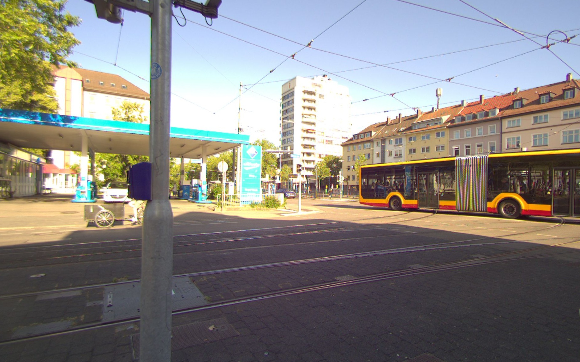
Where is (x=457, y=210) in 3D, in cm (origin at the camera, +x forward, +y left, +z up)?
(1860, -1010, -174)

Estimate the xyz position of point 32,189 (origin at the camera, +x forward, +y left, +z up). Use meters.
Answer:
(33.61, 27.61, -0.84)

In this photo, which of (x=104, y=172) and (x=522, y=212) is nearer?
(x=522, y=212)

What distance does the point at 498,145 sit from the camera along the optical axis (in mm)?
54608

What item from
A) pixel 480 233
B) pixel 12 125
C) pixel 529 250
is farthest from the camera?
pixel 12 125

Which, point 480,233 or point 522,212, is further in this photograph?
point 522,212

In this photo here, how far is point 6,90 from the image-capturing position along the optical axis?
41768 millimetres

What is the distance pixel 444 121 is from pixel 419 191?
51.7m

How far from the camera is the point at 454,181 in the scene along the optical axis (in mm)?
17721

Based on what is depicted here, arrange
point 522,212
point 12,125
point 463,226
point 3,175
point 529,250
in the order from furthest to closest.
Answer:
point 3,175
point 12,125
point 522,212
point 463,226
point 529,250

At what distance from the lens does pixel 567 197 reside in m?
15.6

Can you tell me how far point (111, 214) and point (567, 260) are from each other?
13.2 meters

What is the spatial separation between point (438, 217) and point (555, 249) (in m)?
7.11

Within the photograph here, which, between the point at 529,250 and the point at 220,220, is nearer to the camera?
the point at 529,250

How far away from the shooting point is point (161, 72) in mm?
1658

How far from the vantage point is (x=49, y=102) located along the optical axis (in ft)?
146

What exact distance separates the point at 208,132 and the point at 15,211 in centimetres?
1167

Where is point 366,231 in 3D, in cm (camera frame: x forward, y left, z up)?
(954, -236, -149)

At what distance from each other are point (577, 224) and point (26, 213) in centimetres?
2356

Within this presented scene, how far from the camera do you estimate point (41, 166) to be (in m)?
38.0

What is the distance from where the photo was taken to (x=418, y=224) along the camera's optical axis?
37.8 ft

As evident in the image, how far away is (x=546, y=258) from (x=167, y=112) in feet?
24.7

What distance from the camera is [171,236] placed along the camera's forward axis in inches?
317
